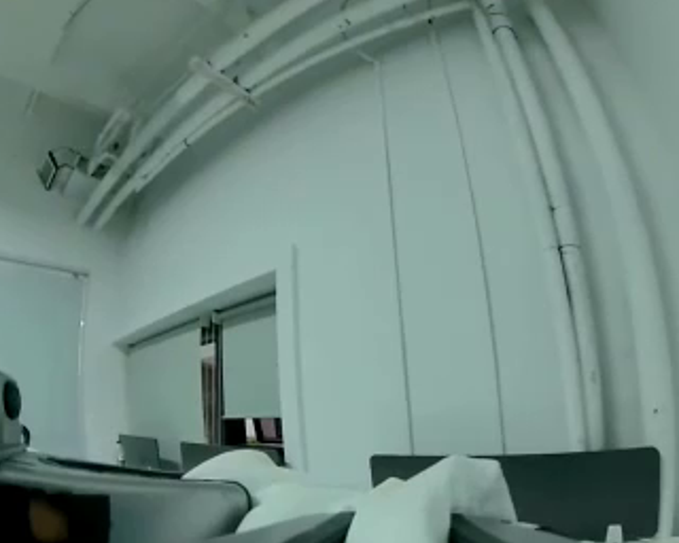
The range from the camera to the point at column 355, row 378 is 109.7 cm.
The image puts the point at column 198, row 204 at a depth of 207.5 cm.
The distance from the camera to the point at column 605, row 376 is 63.9 cm.
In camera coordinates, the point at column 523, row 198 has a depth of 92.7 cm.
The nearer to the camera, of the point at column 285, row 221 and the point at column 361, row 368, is the point at column 361, row 368.
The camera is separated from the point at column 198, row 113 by 179.3 cm.
